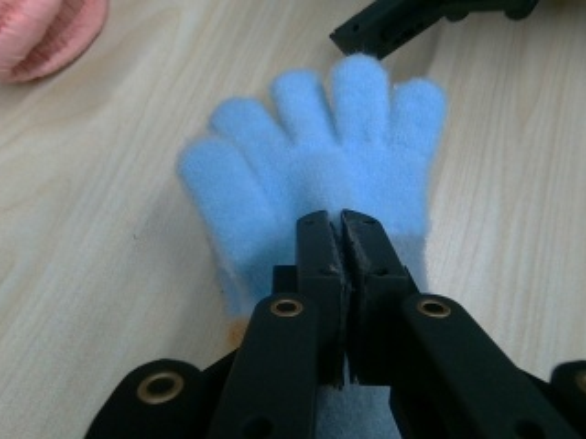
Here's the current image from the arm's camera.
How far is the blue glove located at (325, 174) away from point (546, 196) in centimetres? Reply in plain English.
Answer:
Roughly 11.3 cm in a straight line.
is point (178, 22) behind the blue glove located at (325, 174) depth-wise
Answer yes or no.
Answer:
Yes.
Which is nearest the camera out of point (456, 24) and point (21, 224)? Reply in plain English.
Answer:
Point (21, 224) is closer to the camera.
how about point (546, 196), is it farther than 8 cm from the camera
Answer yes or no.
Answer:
Yes.
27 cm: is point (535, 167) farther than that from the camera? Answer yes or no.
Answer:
No.
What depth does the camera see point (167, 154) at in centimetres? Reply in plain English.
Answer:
The depth is 15.5 cm.
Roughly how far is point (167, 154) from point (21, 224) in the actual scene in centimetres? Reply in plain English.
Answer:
Close to 5.5 cm.
